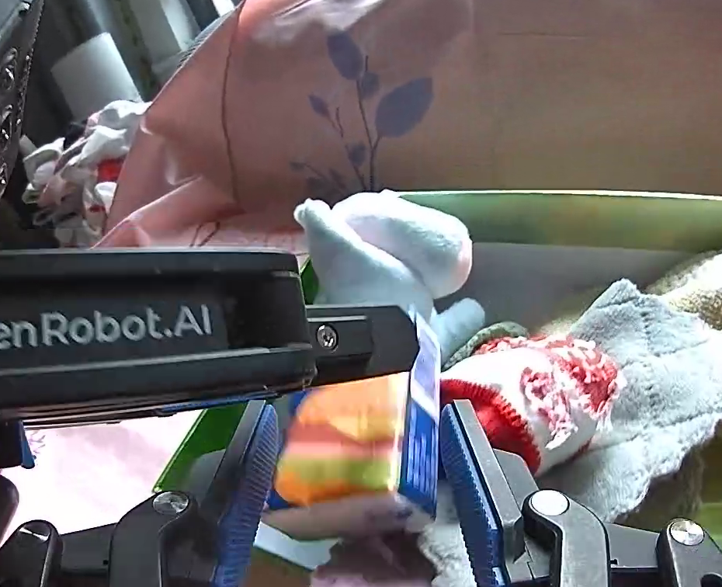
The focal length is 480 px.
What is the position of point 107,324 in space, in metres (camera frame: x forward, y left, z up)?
(0.054, 0.032, -0.004)

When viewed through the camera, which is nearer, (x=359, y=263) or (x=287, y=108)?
(x=359, y=263)

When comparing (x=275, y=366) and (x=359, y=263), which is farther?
(x=359, y=263)

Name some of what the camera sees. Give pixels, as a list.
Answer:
- soft burger-print book [355,446]

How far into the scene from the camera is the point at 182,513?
6.9cm

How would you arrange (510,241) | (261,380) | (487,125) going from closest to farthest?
1. (261,380)
2. (510,241)
3. (487,125)

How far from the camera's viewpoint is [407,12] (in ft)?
1.12

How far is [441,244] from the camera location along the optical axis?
19.4 centimetres

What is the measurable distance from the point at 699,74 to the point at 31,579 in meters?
0.41

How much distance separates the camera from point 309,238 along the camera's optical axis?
0.668 feet

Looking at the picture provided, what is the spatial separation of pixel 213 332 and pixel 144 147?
0.49 metres

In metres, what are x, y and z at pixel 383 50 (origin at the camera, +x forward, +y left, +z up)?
(0.362, -0.019, 0.201)

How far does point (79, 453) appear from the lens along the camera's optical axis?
11.20 inches

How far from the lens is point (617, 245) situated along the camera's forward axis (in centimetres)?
22.6

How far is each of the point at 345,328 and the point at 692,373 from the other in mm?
108

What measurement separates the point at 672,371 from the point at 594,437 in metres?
0.03

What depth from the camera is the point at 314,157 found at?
17.63 inches

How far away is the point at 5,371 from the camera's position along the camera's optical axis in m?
0.04
